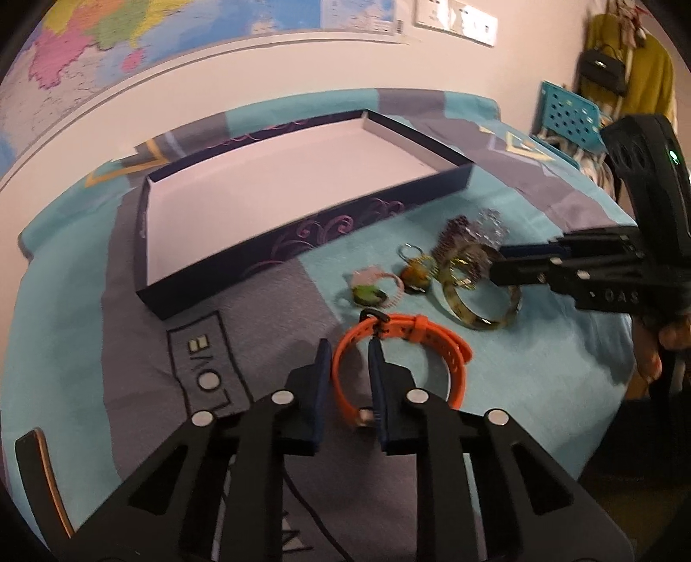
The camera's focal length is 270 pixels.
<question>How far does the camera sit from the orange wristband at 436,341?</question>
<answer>5.3 in</answer>
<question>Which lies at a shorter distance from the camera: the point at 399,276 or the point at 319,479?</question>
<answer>the point at 319,479</answer>
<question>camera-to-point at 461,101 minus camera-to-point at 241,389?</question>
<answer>12.9 in</answer>
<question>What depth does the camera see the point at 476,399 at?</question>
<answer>4.7 in</answer>
